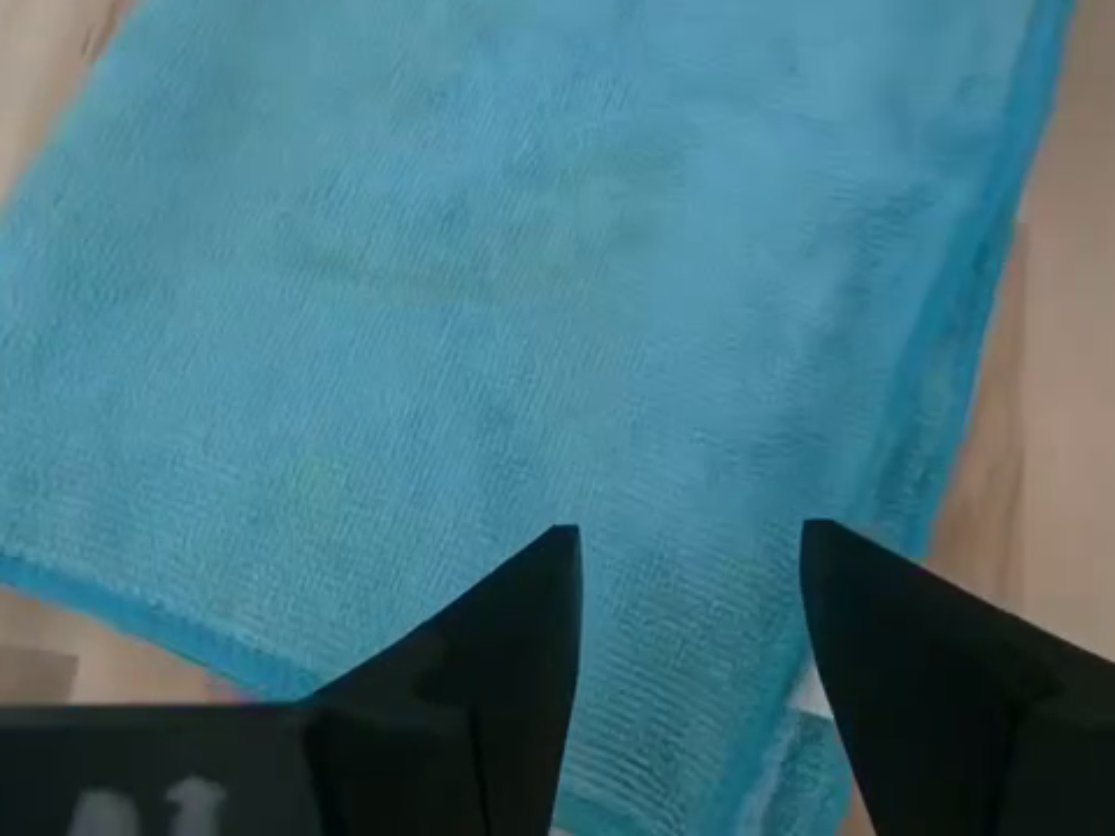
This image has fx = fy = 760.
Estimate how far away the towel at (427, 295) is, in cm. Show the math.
Physical size ≈ 20.5 cm
Opposite edges: (30, 172), (951, 458)
Size in pixels = √((951 - 30)² + (458 - 172)²) = 964 px
Depth = focal length × physical size / size in pixels = 760 × 20.5 / 964 = 16.2 cm
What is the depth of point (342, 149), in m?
0.17
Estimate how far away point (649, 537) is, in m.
0.15
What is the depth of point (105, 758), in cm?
3.6
